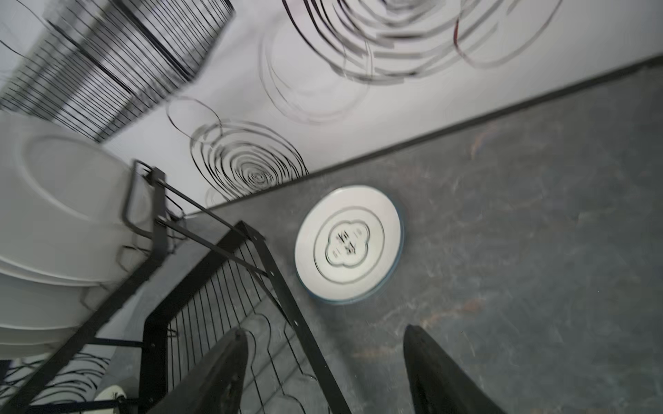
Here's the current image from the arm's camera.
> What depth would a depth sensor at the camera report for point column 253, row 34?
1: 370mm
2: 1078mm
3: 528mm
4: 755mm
1
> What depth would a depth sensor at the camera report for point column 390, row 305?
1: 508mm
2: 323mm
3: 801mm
2
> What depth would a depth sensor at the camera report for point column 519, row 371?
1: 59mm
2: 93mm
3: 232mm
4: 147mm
3
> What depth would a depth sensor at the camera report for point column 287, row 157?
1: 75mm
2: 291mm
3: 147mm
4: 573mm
4
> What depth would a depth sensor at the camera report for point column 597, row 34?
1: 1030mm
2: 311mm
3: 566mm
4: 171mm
2
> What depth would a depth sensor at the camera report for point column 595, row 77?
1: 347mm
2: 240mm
1
